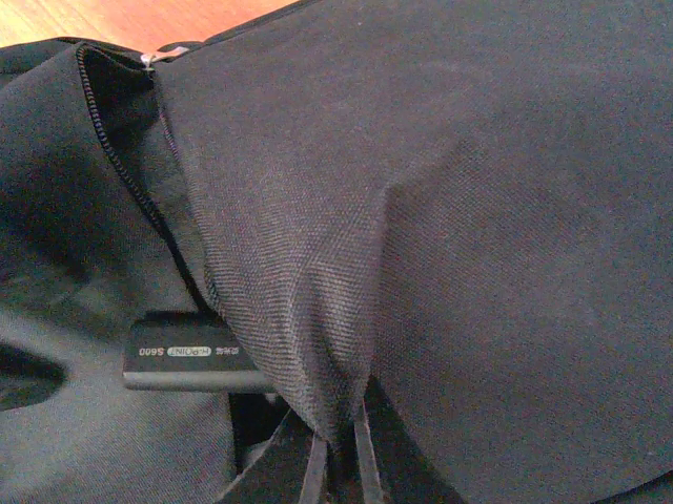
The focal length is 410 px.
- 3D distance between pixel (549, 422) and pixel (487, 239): 74 mm
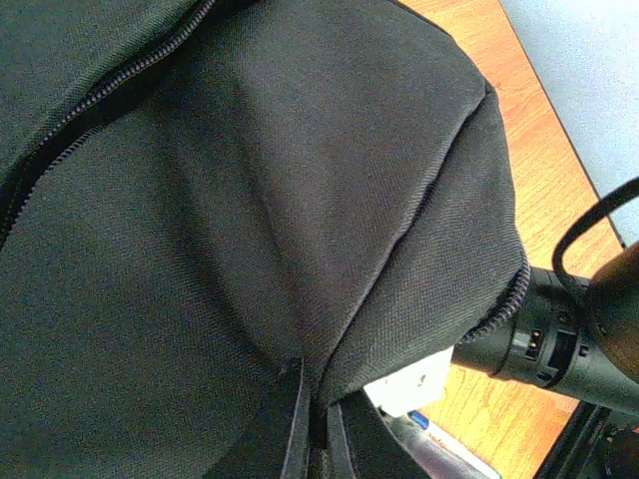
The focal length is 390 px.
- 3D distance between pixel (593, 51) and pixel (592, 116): 87 mm
